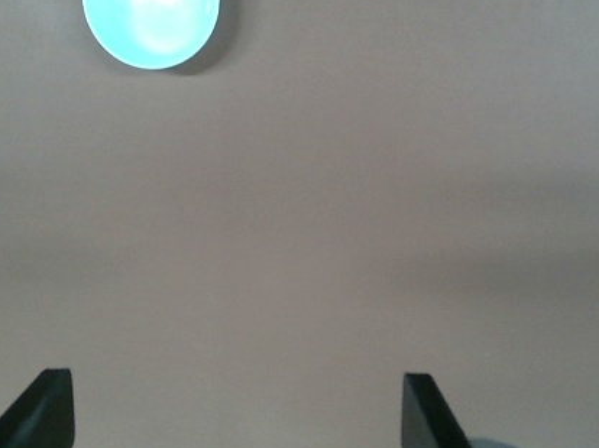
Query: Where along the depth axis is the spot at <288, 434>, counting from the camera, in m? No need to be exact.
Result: 0.63 m
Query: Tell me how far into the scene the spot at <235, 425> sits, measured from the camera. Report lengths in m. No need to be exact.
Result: 0.63 m
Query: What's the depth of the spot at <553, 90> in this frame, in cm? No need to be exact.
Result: 52 cm
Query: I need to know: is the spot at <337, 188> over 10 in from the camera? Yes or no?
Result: yes
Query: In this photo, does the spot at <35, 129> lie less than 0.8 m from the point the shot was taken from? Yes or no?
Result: yes
